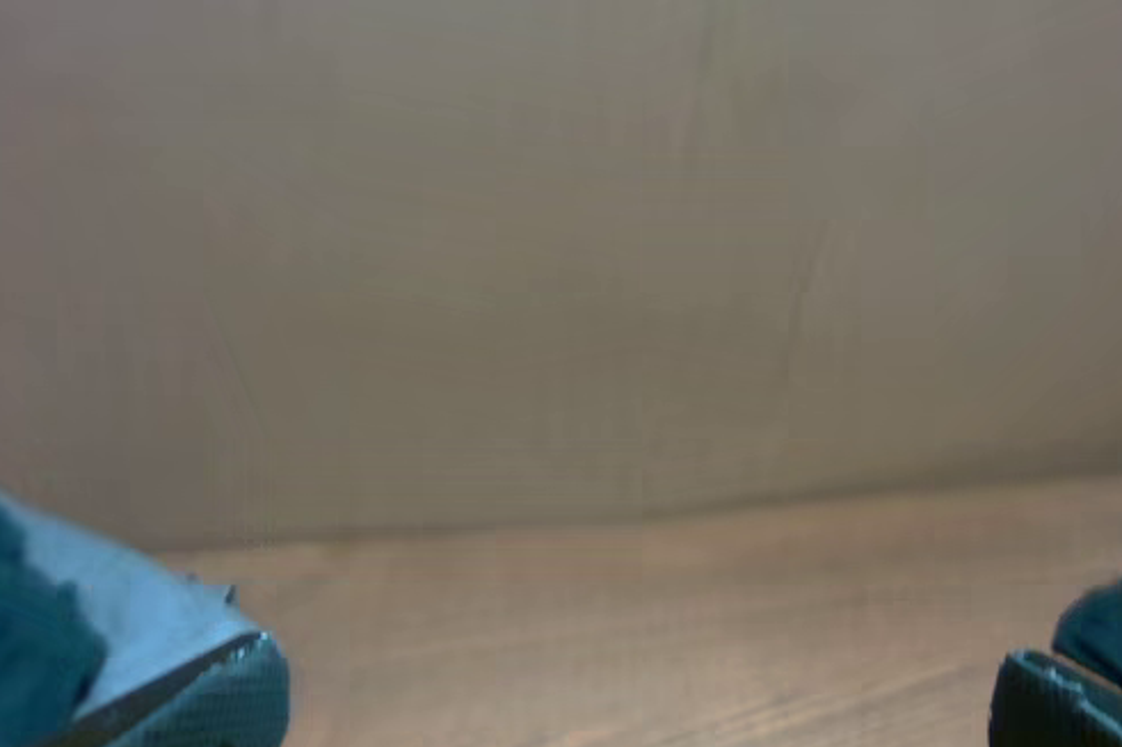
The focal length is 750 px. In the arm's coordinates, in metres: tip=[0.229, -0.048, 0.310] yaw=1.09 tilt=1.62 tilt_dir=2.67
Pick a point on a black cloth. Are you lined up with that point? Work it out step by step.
Black cloth: pixel (5, 640)
Where the gripper would land if it went straight down: below the image
Gap right in the image ≈ -0.308 m
Gap up in the image ≈ 0.224 m
Image right, in the arm's axes = (cos(yaw), sin(yaw)) = (cos(1.09), sin(1.09)) = (0.462, 0.887)
Image up, in the arm's axes = (-sin(yaw), cos(yaw)) = (-0.887, 0.462)
Move = gap right · image right + gap up · image up = -0.308 · (0.462, 0.887) + 0.224 · (-0.887, 0.462) = (-0.341, -0.170) m
New position = tip + move = (0.229, -0.048) + (-0.341, -0.170) = (-0.112, -0.218) m
Length of the move = √((-0.341)² + (-0.170)²) = 0.381 m
Lined up (within 0.02 m)? 0.381 ≥ 0.02, so no
